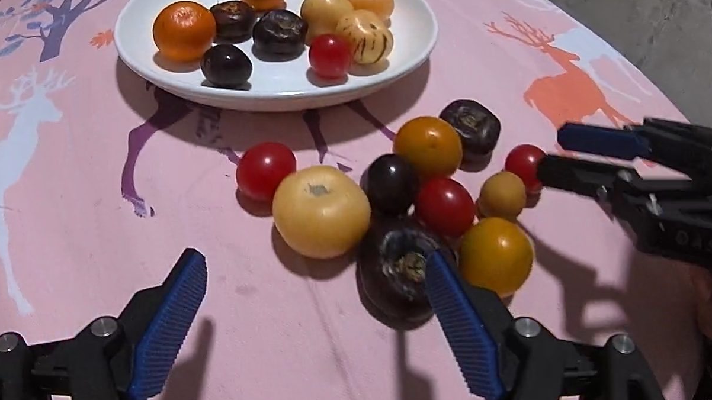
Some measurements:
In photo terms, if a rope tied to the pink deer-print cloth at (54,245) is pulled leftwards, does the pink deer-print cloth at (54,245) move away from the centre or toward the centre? Away from the centre
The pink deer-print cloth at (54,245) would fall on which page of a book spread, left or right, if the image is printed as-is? Left
